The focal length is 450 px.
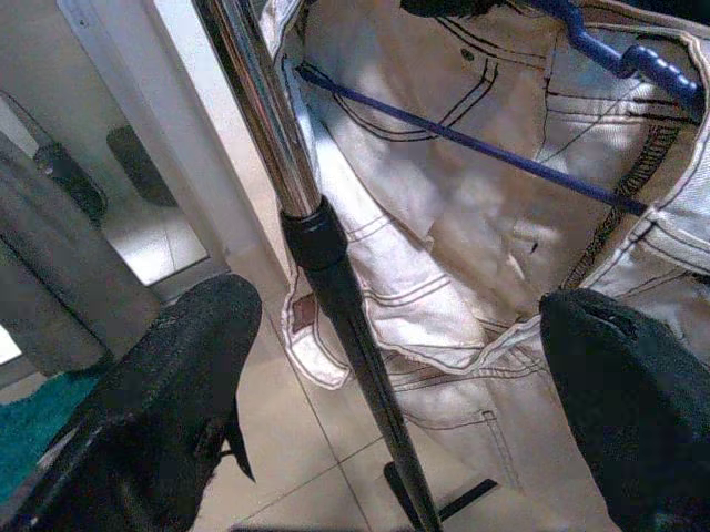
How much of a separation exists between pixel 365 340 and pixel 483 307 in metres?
0.097

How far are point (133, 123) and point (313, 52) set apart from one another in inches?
34.06

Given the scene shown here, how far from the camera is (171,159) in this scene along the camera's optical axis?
1033 millimetres

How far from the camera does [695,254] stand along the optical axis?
14.8cm

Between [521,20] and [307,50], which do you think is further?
[307,50]

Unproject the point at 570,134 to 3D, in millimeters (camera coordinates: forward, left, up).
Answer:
(197, -92, 57)

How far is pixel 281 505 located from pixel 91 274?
1.974 feet

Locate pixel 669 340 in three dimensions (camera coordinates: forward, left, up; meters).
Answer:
(0.070, -0.048, -0.012)

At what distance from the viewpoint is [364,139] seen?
0.286m

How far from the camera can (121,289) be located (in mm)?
983

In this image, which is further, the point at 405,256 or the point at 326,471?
the point at 326,471

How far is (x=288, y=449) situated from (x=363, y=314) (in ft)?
2.435

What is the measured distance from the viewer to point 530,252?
0.259 m

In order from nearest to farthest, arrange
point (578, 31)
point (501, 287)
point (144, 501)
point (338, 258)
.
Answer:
point (144, 501), point (578, 31), point (338, 258), point (501, 287)

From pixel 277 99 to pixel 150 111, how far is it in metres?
0.923

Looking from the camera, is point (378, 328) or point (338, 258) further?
point (378, 328)

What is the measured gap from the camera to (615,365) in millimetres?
74

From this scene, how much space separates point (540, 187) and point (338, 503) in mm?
777

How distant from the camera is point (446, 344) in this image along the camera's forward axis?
310mm

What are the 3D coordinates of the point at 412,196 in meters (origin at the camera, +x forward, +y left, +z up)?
(0.285, -0.033, 0.043)

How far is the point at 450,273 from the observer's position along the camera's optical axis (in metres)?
0.312

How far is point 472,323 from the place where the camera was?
12.29 inches

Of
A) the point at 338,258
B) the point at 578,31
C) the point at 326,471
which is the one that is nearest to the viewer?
the point at 578,31
